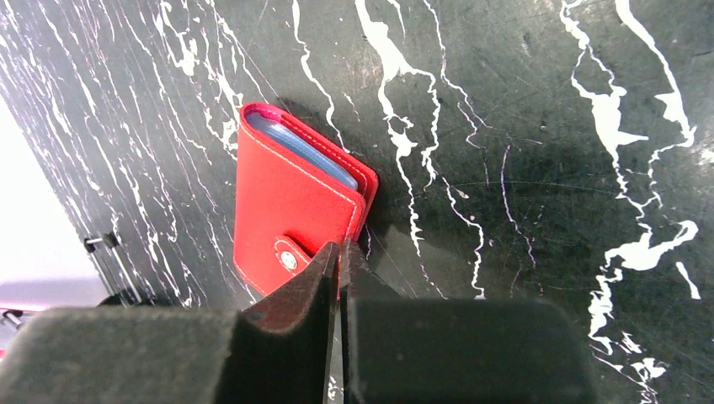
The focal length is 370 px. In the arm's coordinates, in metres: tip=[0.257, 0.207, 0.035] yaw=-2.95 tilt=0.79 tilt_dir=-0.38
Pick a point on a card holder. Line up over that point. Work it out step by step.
Card holder: pixel (301, 208)
Spot straight below the gripper: (371, 227)
Error right in the picture ≈ -0.019 m
Error up in the picture ≈ 0.014 m
Picture right, in the arm's axes = (cos(yaw), sin(yaw)) = (cos(-2.95), sin(-2.95)) = (-0.982, -0.190)
Picture up, in the arm's axes = (-sin(yaw), cos(yaw)) = (0.190, -0.982)
Move = error right · picture right + error up · picture up = -0.019 · (-0.982, -0.190) + 0.014 · (0.190, -0.982) = (0.021, -0.010) m
Goal = tip + move = (0.257, 0.207) + (0.021, -0.010) = (0.278, 0.197) m
Distance to move = √(0.021² + (-0.010)²) = 0.023 m
Lined up to begin with (within 0.02 m)? 0.023 ≥ 0.02, so no
